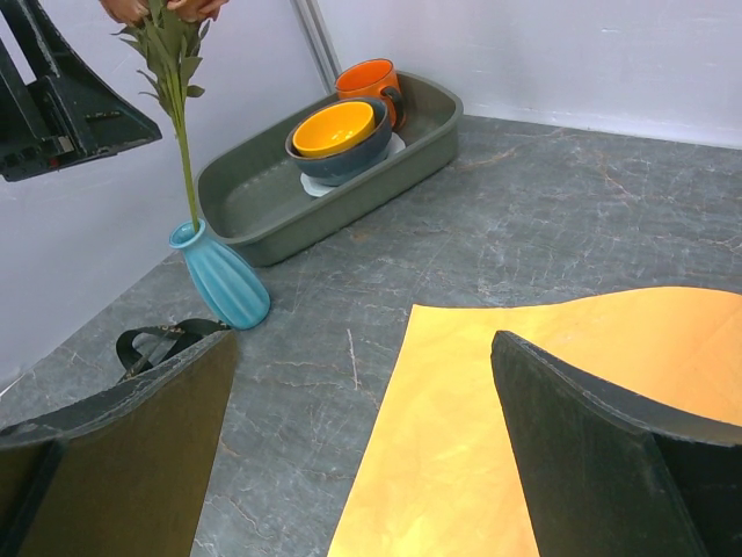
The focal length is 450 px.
In a straight line, how far is the vase from the fingertips?
A) 7.1 inches B) 12.7 inches
-> B)
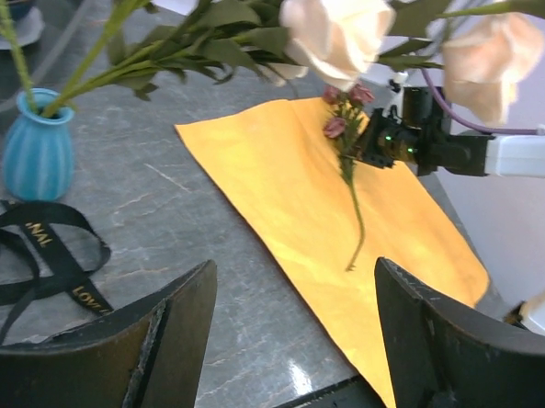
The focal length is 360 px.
In a straight line, how far is the bloom at pixel 494,55 from the fingertips?
A) 4.9 inches B) 1.4 inches C) 9.0 inches D) 2.6 inches
-> A)
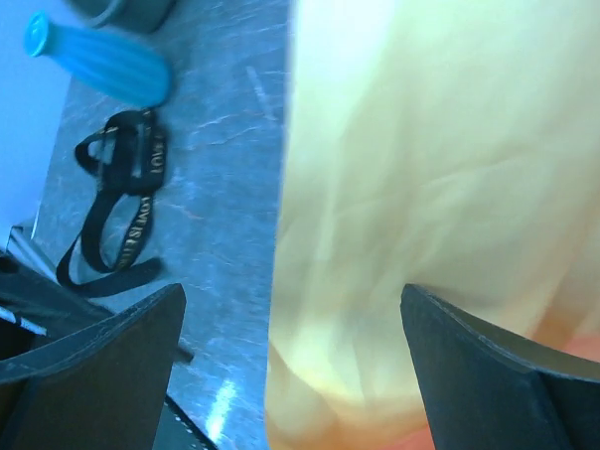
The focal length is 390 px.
In a straight line, how far is the small blue vase from the fingertips?
A) 13.1 inches B) 7.8 inches
-> A)
